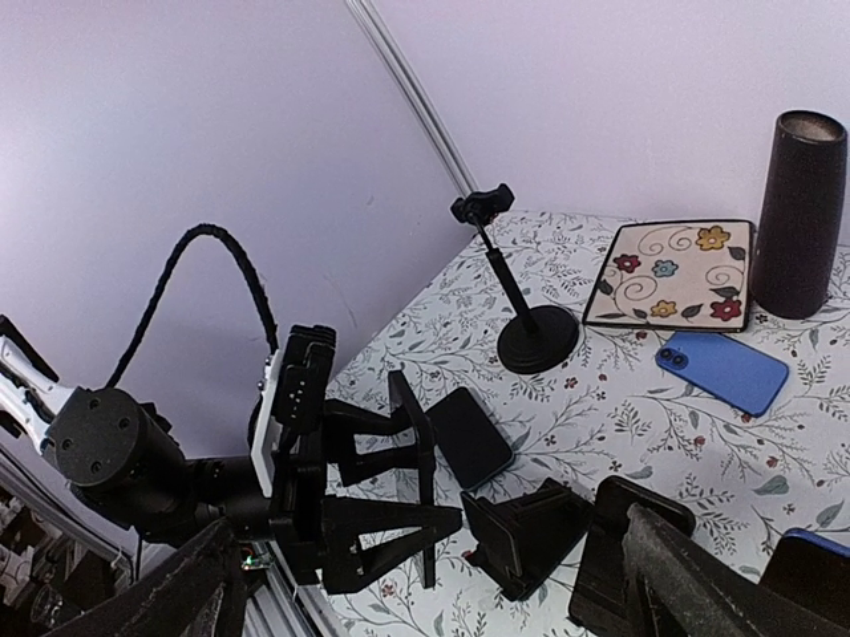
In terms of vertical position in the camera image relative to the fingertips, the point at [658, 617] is further down.
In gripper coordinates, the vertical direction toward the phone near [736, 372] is down.
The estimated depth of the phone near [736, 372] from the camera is 38.8 cm.
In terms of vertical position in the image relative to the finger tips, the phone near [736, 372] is further up.
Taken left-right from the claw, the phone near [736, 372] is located 31.8 cm right.
